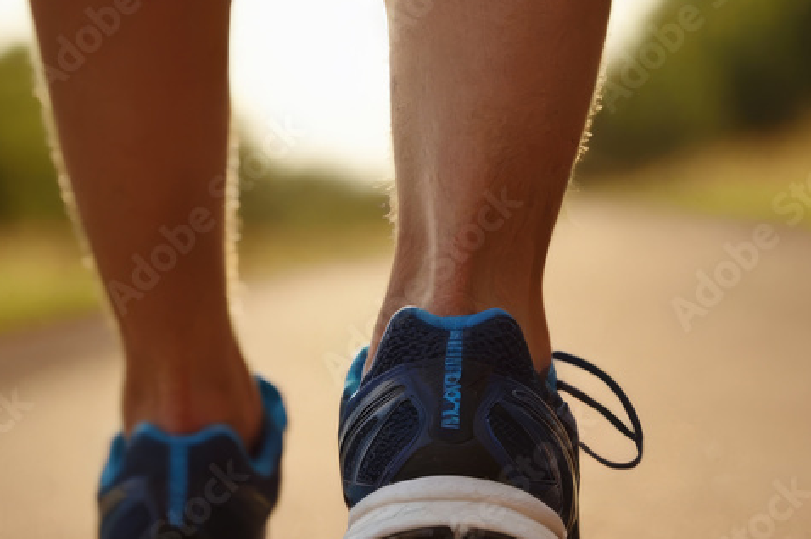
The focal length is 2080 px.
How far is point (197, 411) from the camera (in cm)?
92.4
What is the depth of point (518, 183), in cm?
77.6
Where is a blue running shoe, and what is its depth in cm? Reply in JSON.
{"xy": [462, 512], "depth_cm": 71.5}
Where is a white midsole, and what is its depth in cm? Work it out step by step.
Pixel: (458, 517)
Edge pixels: (350, 512), (565, 526)
Size in pixels = √((565 - 350)² + (526 - 512)²) = 215 px
True size ≈ 7.5 cm
Depth = focal length · true size / size in pixels = 2080 · 7.5 / 215 = 72.6 cm
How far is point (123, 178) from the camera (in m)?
0.912
